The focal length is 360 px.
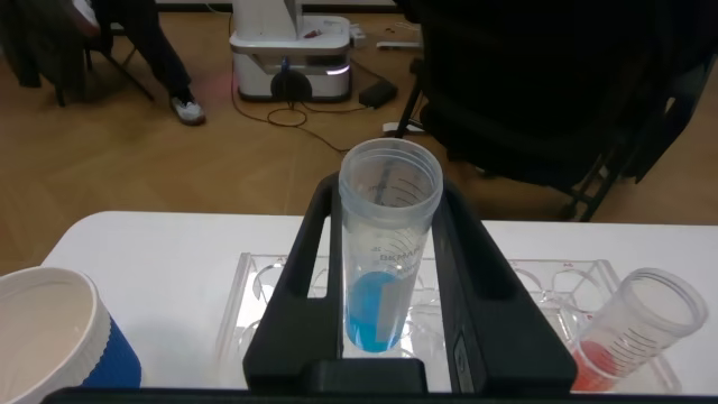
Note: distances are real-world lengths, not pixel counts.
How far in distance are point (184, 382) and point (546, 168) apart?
0.86m

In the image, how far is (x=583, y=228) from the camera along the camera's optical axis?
13.50 inches

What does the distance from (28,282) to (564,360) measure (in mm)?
248

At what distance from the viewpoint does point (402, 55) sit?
2351 mm

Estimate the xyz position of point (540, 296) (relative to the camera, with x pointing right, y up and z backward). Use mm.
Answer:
(150, -77, -289)

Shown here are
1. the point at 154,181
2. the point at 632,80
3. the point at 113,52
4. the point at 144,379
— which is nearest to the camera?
the point at 144,379

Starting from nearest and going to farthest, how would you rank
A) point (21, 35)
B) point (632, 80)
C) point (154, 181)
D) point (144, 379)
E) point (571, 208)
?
1. point (144, 379)
2. point (632, 80)
3. point (571, 208)
4. point (154, 181)
5. point (21, 35)

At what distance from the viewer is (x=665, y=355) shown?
25.9 centimetres

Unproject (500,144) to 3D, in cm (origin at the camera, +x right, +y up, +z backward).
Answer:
(34.5, 13.1, -84.2)

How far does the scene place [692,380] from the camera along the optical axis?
24.7 cm

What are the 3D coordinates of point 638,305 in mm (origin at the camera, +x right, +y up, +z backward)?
(126, -46, -158)

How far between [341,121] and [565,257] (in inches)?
59.45

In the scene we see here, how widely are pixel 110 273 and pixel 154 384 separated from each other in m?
0.11

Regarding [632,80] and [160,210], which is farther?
[160,210]

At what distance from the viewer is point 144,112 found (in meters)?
1.76

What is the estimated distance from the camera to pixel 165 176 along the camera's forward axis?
1.44m

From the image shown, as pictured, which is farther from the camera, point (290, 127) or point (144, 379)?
point (290, 127)

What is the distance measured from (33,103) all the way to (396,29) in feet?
7.42

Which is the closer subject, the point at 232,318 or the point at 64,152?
the point at 232,318

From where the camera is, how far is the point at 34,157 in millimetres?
1501

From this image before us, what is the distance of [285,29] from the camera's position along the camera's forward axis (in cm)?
166.1

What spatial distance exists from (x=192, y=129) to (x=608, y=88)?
5.214ft

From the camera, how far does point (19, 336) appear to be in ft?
0.61
